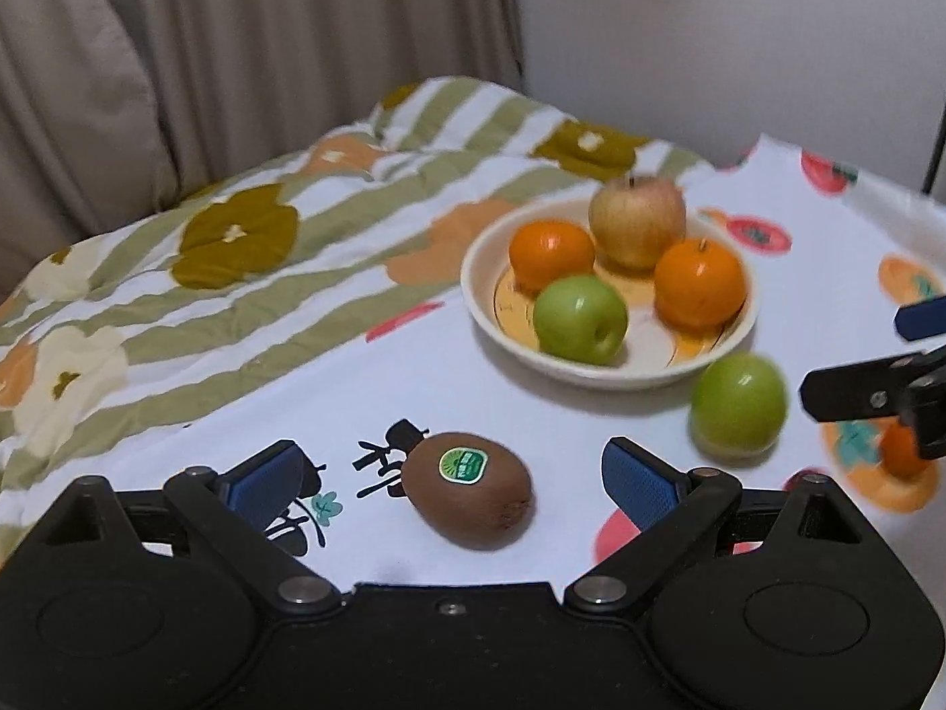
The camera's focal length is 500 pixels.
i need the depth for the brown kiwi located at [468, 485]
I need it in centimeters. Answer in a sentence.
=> Measured from the camera, the brown kiwi located at [468, 485] is 21.0 cm away.
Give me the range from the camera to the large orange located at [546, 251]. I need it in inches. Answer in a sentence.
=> The range from the camera to the large orange located at [546, 251] is 12.6 in.
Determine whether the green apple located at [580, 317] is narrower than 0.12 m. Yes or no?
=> yes
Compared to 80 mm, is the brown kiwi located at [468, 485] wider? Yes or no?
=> no
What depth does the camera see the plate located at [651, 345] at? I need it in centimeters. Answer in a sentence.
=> From the viewpoint of this photo, the plate located at [651, 345] is 29.5 cm away.
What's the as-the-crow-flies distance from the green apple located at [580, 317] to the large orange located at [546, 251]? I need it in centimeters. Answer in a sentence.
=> The green apple located at [580, 317] and the large orange located at [546, 251] sit about 7.5 cm from each other.
